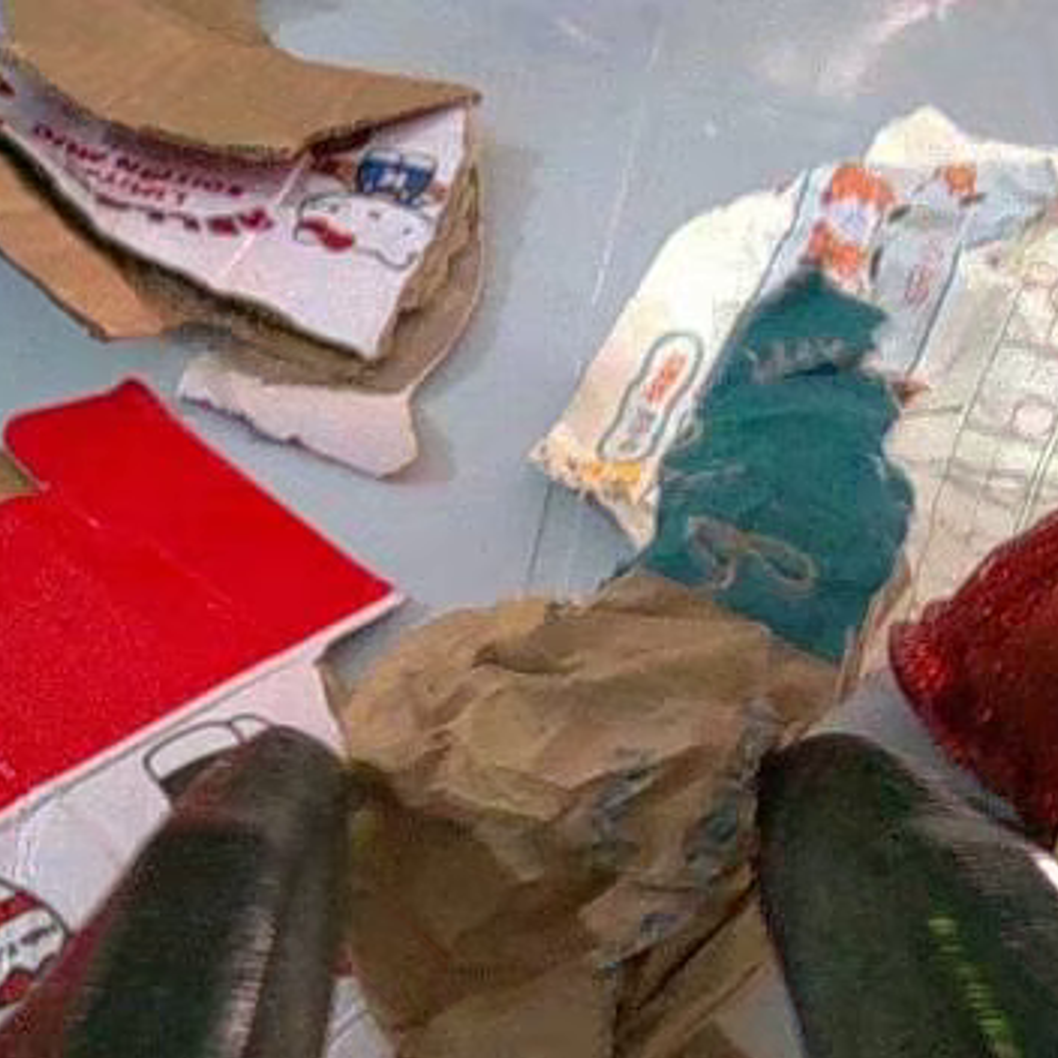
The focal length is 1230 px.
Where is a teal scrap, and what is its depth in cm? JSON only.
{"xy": [785, 509], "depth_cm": 11.1}
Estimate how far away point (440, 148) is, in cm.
22.0
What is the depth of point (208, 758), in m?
0.128
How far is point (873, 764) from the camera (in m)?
0.096
